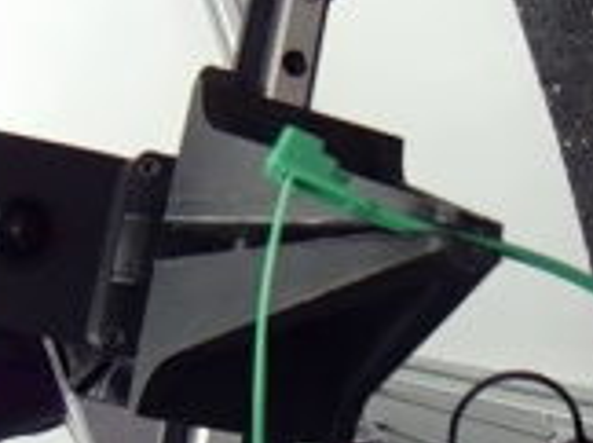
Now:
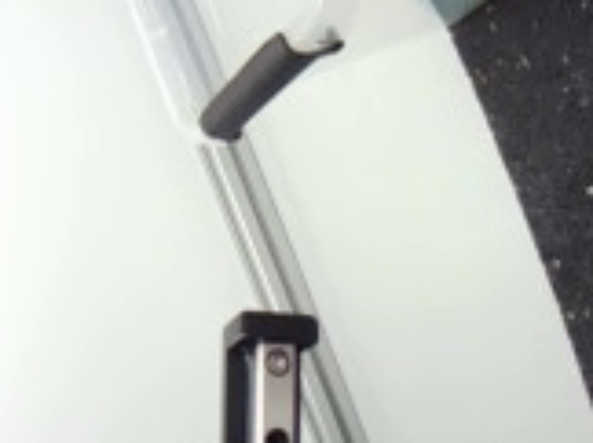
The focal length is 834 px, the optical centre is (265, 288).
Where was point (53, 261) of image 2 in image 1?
[38, 80]
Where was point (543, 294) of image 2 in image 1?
[541, 121]
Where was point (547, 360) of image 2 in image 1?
[540, 193]
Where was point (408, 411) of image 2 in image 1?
hidden
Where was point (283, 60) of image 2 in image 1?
out of view
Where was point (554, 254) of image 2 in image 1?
[554, 78]
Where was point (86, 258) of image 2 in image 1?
[72, 77]
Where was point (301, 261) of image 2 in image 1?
hidden
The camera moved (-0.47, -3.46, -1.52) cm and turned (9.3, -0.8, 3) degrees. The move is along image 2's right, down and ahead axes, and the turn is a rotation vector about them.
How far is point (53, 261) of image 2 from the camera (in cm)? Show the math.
Match in image 1: (38, 80)
Lens distortion: too large to triangulate
Estimated depth ≈ 77.2 cm
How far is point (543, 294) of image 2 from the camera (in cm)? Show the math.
Match in image 1: (541, 121)
Lens distortion: too large to triangulate
Estimated depth ≈ 50.9 cm
